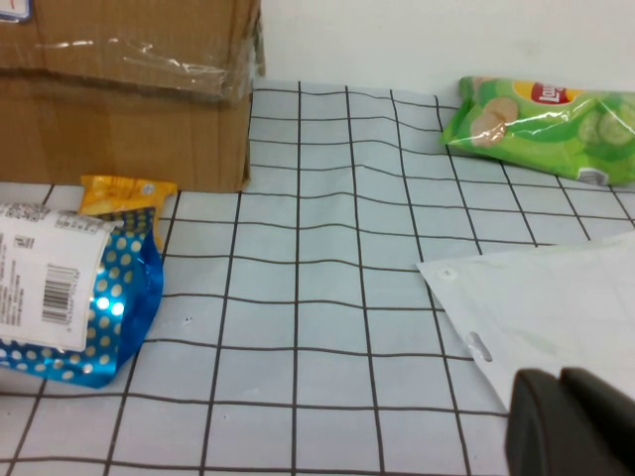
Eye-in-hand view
- depth at the blue bag at (74, 297) (meters): 0.34
- point (66, 287) vs point (201, 202) closest: point (66, 287)
- point (419, 177) range from camera (meters): 0.55
- distance from camera to point (269, 220) (meters): 0.48
- point (352, 353) camera distance (meters): 0.39
- real distance point (352, 353) to the blue bag at (74, 297) (meters): 0.17
